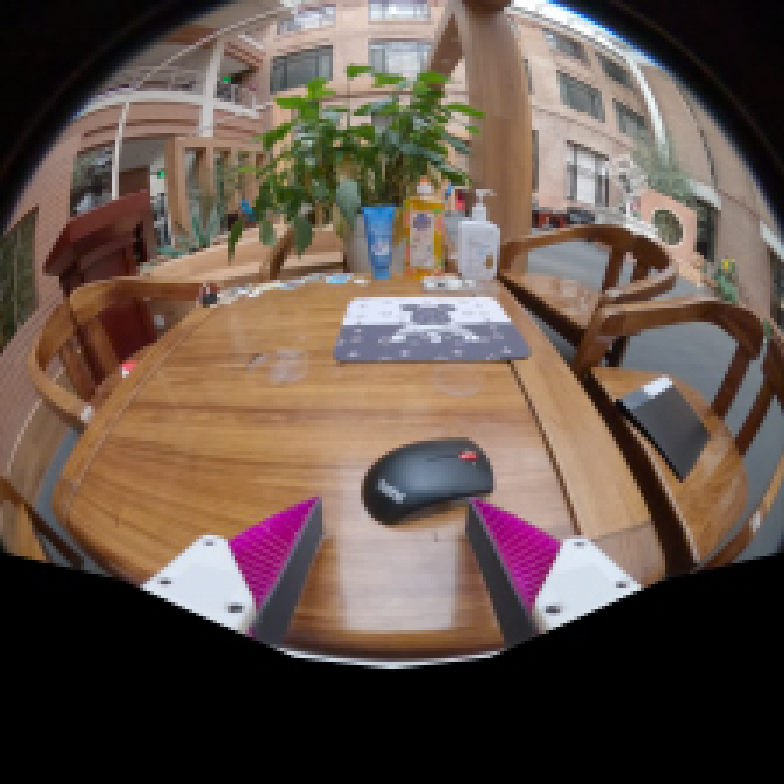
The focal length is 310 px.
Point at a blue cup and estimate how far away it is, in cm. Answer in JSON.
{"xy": [379, 239], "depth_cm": 57.0}
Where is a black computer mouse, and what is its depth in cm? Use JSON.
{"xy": [428, 477], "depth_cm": 20.2}
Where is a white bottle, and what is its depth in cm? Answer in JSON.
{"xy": [474, 250], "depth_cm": 56.5}
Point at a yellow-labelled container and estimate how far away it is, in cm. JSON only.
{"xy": [425, 236], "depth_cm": 55.2}
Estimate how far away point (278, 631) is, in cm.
7.2
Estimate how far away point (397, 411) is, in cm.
29.7
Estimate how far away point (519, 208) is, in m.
1.334
